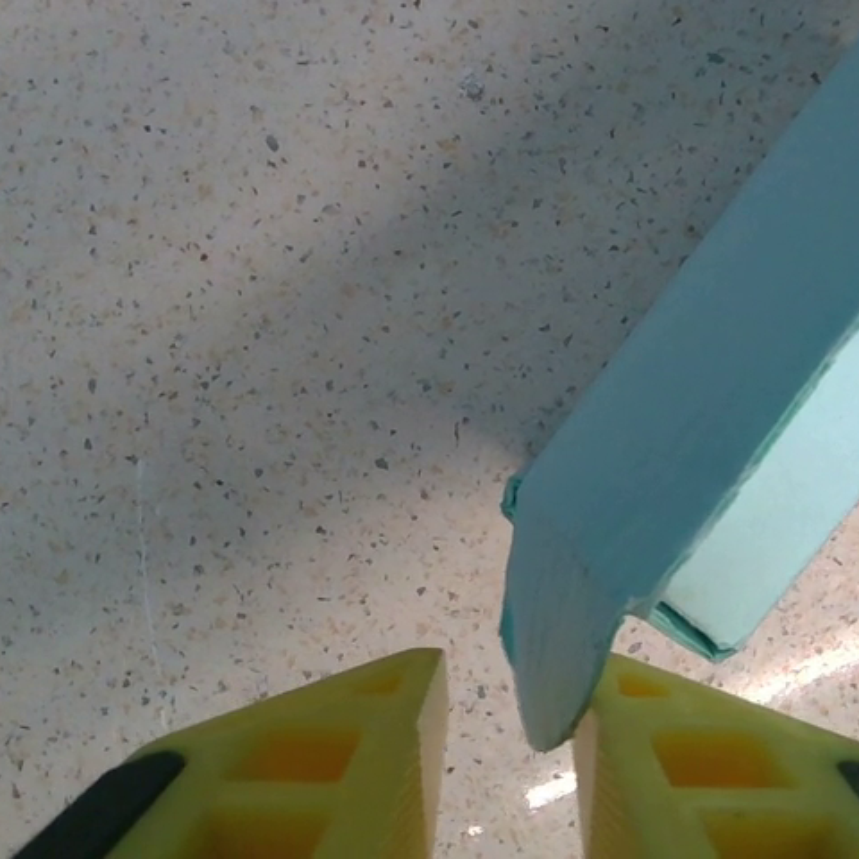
**Question:** From the wrist camera, does the box seen at [784, 339] show up left or right of the gripper?
**Answer:** Right.

**Question:** What's the depth to the box seen at [784, 339]? Roughly is fine.
**Answer:** 7 centimetres.

**Question:** Up-down offset from the TCP line to the box seen at [784, 339], per the wrist camera? Roughly is fine.
**Answer:** Up: 5 centimetres.

